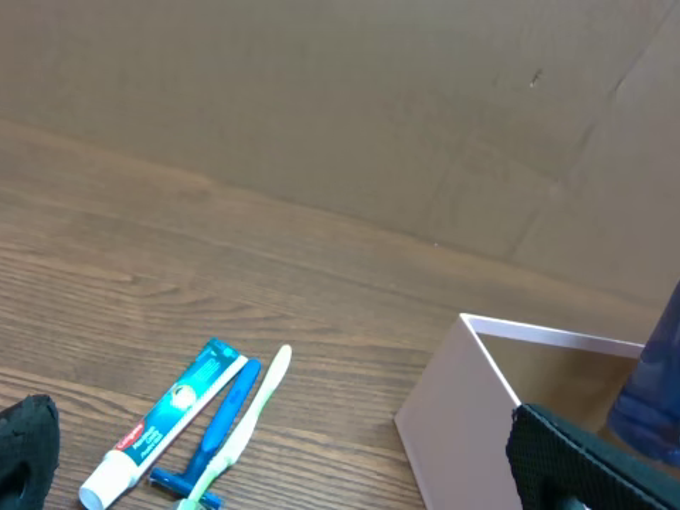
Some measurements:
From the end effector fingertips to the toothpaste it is 23 cm.
